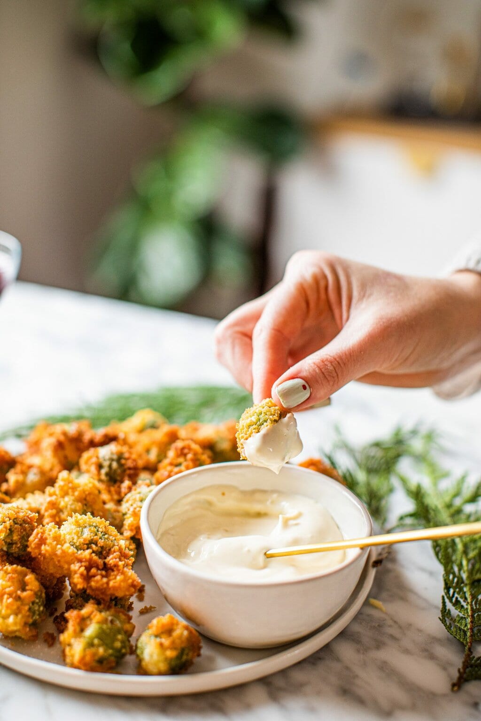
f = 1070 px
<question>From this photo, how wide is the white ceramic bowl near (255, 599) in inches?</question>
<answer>3.7 inches.</answer>
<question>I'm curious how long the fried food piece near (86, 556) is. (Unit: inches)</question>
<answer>2.1 inches.</answer>
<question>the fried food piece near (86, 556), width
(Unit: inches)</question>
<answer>1.3 inches.</answer>
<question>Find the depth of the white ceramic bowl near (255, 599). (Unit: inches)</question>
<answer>17.8 inches.</answer>
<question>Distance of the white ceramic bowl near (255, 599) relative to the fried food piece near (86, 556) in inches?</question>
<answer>3.1 inches.</answer>
